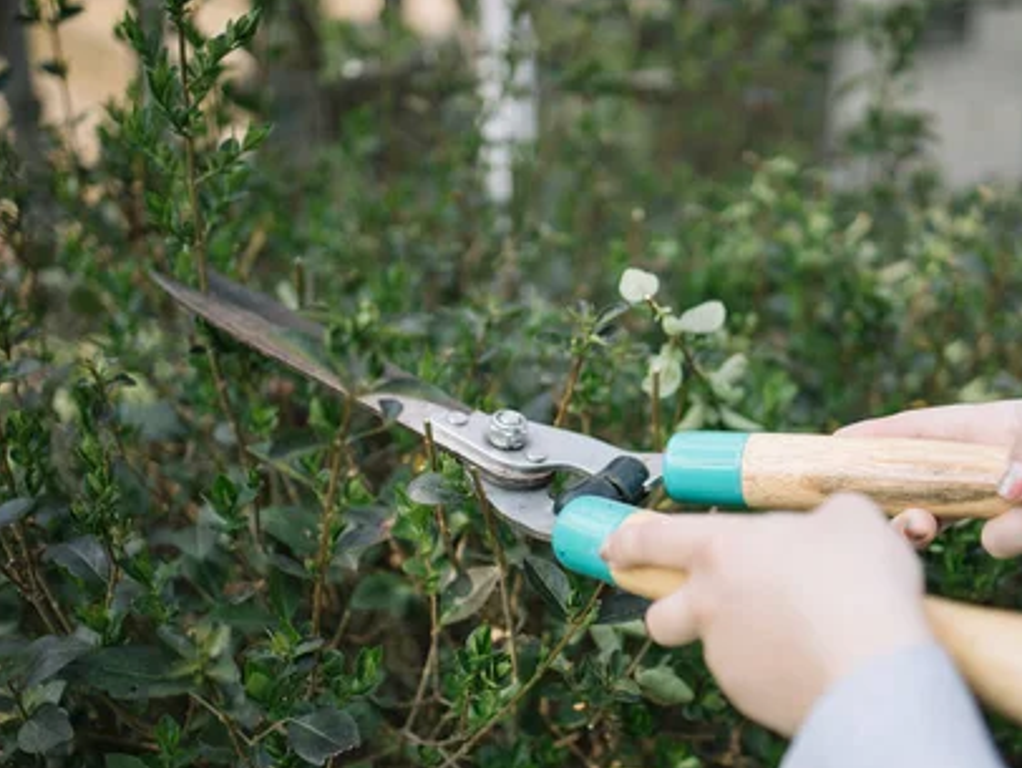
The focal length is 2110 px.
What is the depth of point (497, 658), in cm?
107.0
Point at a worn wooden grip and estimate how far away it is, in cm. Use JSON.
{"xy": [967, 474], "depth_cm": 93.4}
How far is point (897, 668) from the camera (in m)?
0.795
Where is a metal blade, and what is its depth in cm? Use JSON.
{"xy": [414, 404], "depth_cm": 106.2}
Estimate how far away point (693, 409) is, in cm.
125.3
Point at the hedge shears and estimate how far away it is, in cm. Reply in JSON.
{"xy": [743, 479], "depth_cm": 96.6}
